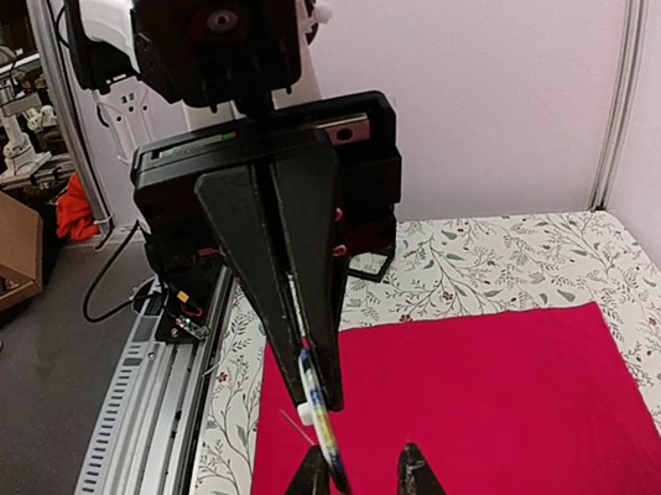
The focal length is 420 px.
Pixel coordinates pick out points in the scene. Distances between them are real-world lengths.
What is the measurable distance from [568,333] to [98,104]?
66.0 centimetres

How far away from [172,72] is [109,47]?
399 millimetres

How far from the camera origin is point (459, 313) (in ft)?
1.816

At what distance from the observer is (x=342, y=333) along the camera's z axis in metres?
0.544

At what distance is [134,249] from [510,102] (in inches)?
28.90

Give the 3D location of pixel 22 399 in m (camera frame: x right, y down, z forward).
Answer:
(-0.451, 0.219, 0.477)

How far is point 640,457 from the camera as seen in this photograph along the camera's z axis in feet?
1.104

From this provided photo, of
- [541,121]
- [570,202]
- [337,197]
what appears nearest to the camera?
[337,197]

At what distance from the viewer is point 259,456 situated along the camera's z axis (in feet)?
1.352

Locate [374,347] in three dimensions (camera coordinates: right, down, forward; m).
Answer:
(0.055, 0.126, 0.521)

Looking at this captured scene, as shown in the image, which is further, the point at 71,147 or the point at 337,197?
the point at 71,147

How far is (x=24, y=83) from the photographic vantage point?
708 millimetres

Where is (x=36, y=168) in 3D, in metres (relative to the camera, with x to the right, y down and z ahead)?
(-0.941, -0.245, 1.109)

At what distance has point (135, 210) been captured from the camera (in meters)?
0.793

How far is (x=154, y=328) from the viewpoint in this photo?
0.580m

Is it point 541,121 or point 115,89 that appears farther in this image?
point 541,121

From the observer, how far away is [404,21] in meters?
0.582

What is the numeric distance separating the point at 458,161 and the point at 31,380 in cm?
80.0

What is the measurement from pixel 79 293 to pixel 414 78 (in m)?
0.680

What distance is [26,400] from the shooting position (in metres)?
0.476

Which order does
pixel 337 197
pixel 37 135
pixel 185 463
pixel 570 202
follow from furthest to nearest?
1. pixel 37 135
2. pixel 570 202
3. pixel 185 463
4. pixel 337 197

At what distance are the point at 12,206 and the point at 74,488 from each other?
576 mm

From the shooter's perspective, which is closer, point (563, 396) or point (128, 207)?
point (563, 396)
